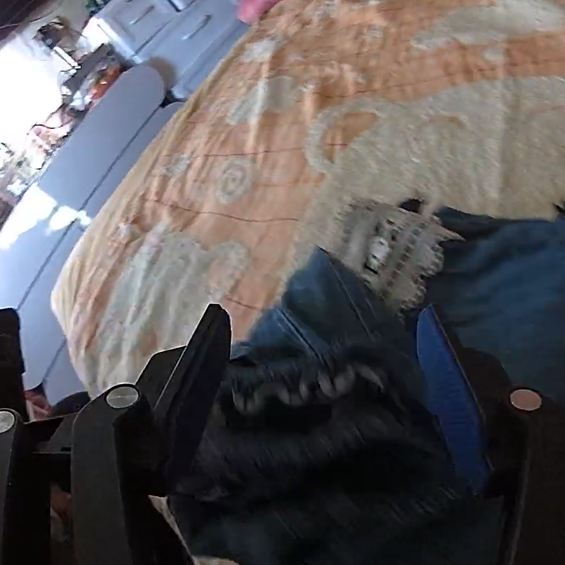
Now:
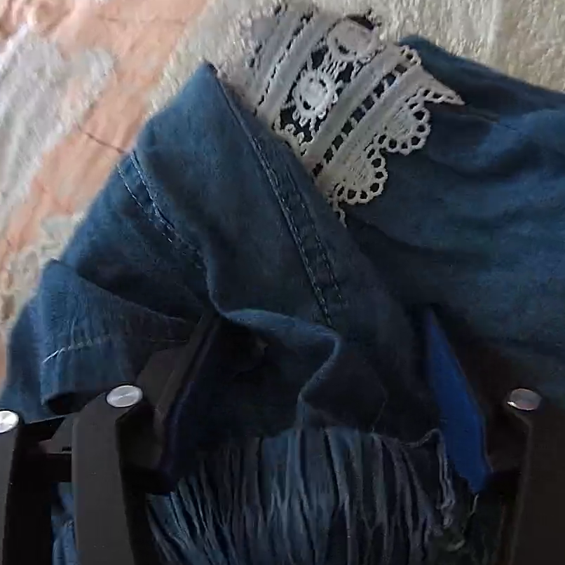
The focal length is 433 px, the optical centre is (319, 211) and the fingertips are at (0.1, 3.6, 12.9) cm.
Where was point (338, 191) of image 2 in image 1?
[397, 303]
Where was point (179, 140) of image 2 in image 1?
[304, 295]
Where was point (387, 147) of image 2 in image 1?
[421, 272]
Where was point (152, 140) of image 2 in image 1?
[290, 299]
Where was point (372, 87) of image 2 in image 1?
[407, 240]
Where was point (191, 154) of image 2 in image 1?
[312, 300]
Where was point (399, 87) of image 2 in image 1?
[424, 237]
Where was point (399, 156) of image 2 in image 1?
[429, 276]
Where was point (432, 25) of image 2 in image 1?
[458, 195]
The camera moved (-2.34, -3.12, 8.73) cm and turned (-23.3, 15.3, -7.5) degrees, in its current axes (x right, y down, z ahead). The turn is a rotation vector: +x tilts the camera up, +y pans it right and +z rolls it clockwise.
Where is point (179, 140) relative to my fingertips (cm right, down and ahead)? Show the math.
Match in image 1: (304, 295)
Lens distortion: too large to triangulate
Depth by eye ~ 12.8 cm
Right of the camera ~ -4.4 cm
Down from the camera ~ -2.2 cm
From the fingertips = (right, down, depth) - fingertips = (-4.4, -2.2, 12.8) - (0.1, 3.6, 12.9) = (-4.5, -5.8, -0.1) cm
Would the fingertips close on that exact spot? no
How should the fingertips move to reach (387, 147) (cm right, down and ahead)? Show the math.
Match in image 1: (421, 272)
Lens distortion: small
With the camera's turn undone = (421, 272) rotated by (23.3, -15.3, 7.5) degrees = (306, 98)
Shift in x = 306 - 387 = -81 px
Pixels from centre = 306 - 319 = -13 px
Depth = (focal length * move right - pixels from centre * move ahead) / shift = (433 * (-2.34) - (-13) * 8.73) / (-81) = (-1013.22 - (-113.49)) / (-81) = -899.73 / (-81) = 11.1 cm
Right of the camera = (x - centre x) * depth / focal length = (387 - 319) * 11.1 / 433 = 1.7 cm
Down from the camera = (y - centre y) * depth / focal length = (147 - 211) * 11.1 / 433 = -1.6 cm
From the fingertips = (right, down, depth) - fingertips = (1.7, -1.6, 11.1) - (0.1, 3.6, 12.9) = (1.6, -5.2, -1.8) cm
Would the fingertips close on that exact spot? no
